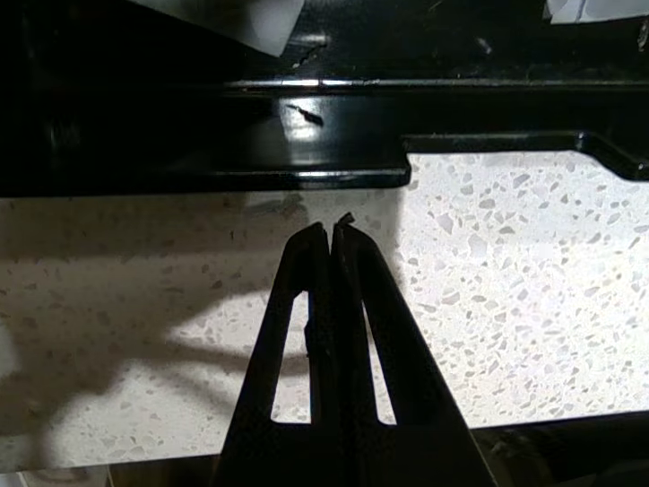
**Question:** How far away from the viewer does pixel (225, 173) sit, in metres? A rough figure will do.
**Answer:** 0.10 m

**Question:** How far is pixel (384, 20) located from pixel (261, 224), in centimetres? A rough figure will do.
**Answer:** 6 cm

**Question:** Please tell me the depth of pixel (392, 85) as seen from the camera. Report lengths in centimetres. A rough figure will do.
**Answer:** 15 cm

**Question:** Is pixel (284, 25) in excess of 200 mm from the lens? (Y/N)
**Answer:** N

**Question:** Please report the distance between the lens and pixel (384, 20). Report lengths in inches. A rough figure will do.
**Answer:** 5 in

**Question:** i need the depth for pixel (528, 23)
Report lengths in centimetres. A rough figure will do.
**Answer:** 14 cm

